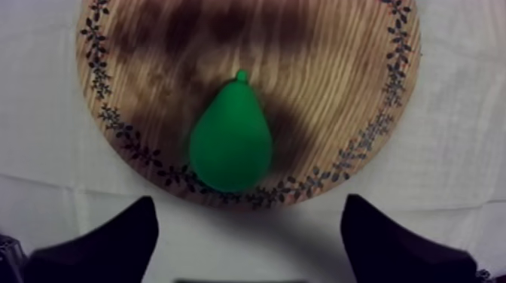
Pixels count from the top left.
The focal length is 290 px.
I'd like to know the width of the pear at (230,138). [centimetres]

5.7 cm

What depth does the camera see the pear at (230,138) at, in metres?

0.191 m

